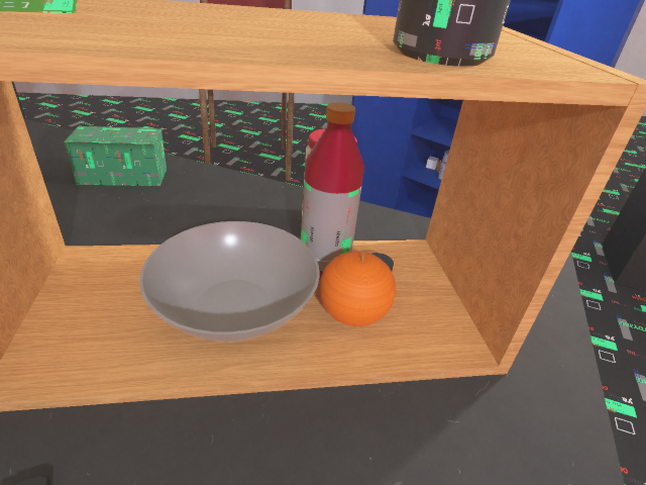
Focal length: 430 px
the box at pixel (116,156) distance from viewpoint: 69 centimeters
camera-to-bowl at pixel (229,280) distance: 52 centimeters
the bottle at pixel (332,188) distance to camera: 47 centimeters
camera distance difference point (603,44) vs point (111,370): 78 centimeters
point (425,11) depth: 27 centimeters
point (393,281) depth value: 46 centimeters
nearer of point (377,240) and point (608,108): Point (608,108)
